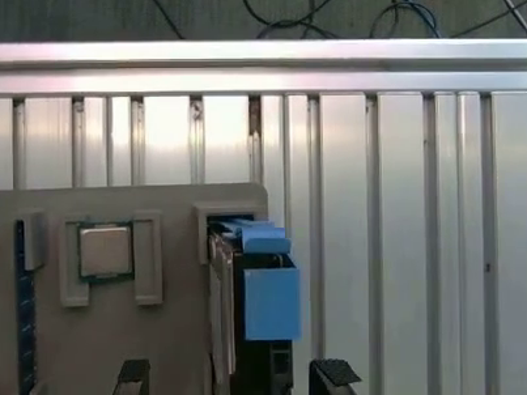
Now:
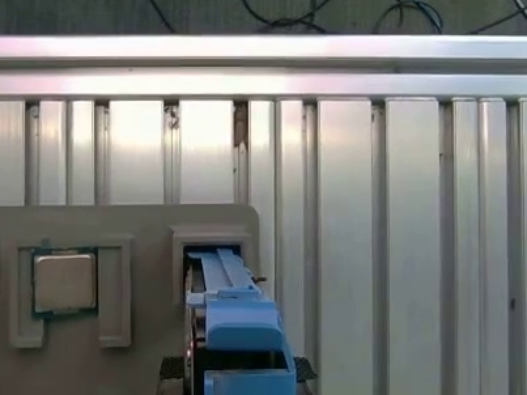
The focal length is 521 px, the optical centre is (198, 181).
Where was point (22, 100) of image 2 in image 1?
[69, 96]
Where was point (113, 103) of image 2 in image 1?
[146, 99]
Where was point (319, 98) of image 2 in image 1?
[321, 93]
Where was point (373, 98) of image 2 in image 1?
[367, 93]
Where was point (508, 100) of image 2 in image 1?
[482, 93]
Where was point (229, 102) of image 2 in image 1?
[245, 97]
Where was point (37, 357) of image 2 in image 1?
[84, 314]
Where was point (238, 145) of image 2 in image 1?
[252, 134]
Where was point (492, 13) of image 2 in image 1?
[483, 13]
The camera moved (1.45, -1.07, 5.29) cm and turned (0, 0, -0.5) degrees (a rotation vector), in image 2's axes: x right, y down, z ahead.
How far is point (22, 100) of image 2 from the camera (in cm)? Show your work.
In image 1: (69, 96)
Lens distortion: small
With the camera's turn undone = (69, 96) rotated by (0, 0, 0.5) degrees = (70, 95)
Disparity in x = 70 - 22 = 48 px
Pixels from centre = 70 - 198 = -128 px
Depth = (focal length × move right - pixels from centre × move ahead) / disparity = (521 × 1.45 - (-128) × 5.29) / 48 = (755.45 - (-677.12)) / 48 = 1432.57 / 48 = 29.8 cm
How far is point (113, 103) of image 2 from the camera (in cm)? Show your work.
In image 1: (146, 99)
Lens distortion: small
With the camera's turn undone = (146, 99) rotated by (0, 0, 0.5) degrees = (147, 99)
Disparity in x = 147 - 113 = 34 px
Pixels from centre = 147 - 198 = -51 px
Depth = (focal length × move right - pixels from centre × move ahead) / disparity = (521 × 1.45 - (-51) × 5.29) / 34 = (755.45 - (-269.79)) / 34 = 1025.24 / 34 = 30.2 cm
